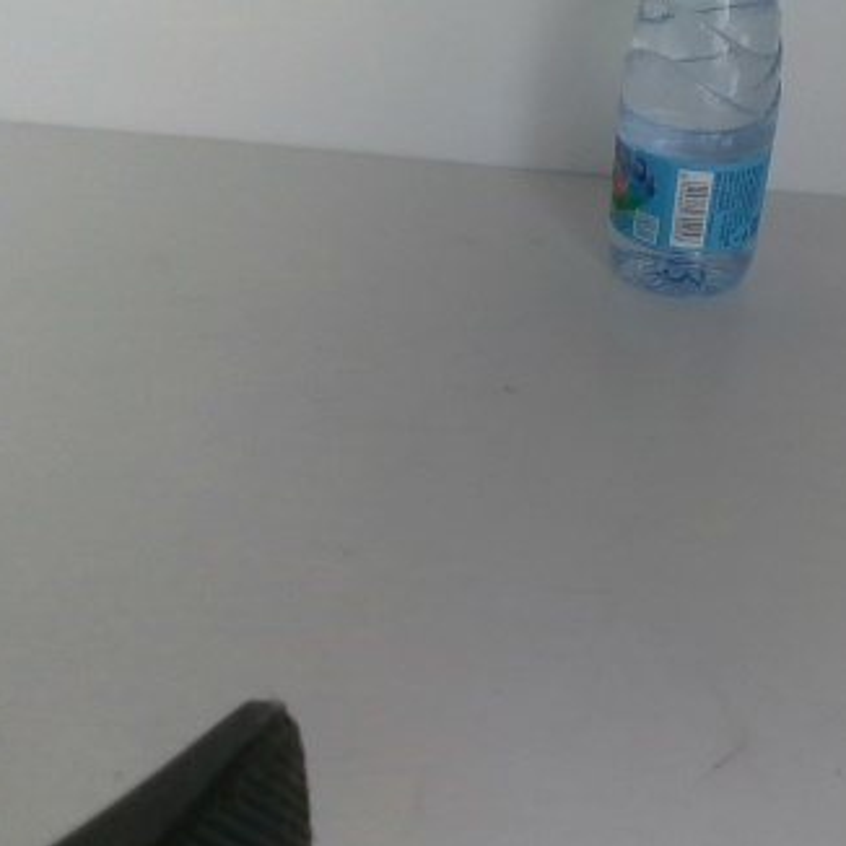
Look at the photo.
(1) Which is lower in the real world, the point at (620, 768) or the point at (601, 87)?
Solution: the point at (620, 768)
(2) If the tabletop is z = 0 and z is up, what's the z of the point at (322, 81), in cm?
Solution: approx. 3.7 cm
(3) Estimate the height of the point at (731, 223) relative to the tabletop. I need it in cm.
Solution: approx. 4.1 cm
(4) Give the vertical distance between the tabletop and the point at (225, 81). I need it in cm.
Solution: approx. 3.2 cm
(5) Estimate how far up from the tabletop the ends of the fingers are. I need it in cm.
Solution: approx. 14.8 cm
